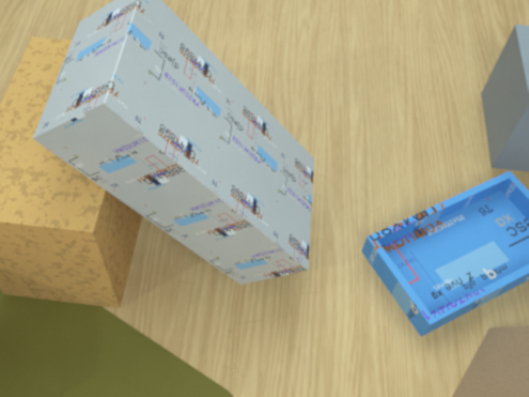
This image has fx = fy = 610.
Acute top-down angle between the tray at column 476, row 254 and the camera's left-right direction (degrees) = 28
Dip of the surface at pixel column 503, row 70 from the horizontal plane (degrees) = 90
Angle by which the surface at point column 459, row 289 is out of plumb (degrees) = 90
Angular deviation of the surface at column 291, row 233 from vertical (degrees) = 38
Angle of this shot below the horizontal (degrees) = 57
